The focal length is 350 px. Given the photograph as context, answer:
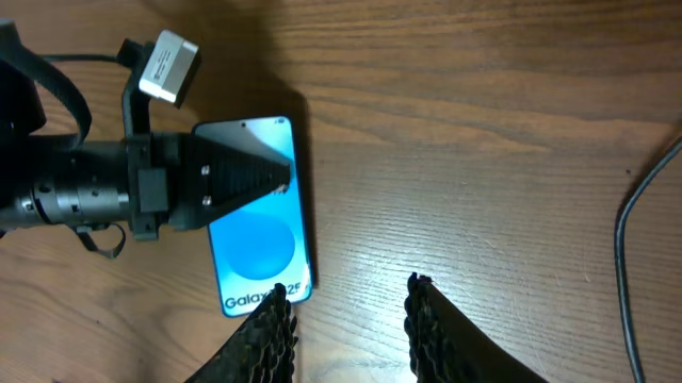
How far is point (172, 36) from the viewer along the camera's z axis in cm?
22.1

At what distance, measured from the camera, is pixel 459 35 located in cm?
23.1

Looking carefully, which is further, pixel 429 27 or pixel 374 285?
pixel 374 285

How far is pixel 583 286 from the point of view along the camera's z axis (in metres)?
0.22

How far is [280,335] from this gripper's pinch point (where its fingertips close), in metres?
0.02

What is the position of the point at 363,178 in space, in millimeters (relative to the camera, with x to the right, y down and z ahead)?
(21, -9, 273)

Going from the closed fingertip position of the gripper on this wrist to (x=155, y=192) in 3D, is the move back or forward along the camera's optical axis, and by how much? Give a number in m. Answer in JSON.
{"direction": "forward", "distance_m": 0.110}

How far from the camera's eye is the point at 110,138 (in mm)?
391

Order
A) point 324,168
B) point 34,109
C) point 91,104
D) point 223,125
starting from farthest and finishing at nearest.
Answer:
point 91,104 → point 324,168 → point 223,125 → point 34,109

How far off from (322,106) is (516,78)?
14.0 cm

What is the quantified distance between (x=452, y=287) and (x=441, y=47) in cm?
17.3

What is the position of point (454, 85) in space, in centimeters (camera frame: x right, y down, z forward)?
(8.0, -7.2, 23.7)

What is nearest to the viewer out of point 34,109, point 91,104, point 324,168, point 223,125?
point 34,109

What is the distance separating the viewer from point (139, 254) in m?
0.40

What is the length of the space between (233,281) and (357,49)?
0.680 feet

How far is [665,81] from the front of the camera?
0.19 metres

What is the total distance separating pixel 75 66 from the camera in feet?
1.31

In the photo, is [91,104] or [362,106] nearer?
[362,106]

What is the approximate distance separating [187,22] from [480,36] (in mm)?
261

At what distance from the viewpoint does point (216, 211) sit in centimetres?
23.2

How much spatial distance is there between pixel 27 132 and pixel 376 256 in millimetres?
244

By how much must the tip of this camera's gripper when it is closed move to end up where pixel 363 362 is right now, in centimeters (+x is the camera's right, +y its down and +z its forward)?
(2.3, 11.3, 20.1)

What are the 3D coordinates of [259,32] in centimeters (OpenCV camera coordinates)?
(-6.7, -13.4, 29.4)

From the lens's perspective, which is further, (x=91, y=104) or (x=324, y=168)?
(x=91, y=104)

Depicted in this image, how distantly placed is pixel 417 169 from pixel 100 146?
216 millimetres

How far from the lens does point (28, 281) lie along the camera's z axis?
51.5 cm

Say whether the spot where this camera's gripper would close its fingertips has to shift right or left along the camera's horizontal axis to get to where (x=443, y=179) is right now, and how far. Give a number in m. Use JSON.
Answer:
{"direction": "right", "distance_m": 0.076}
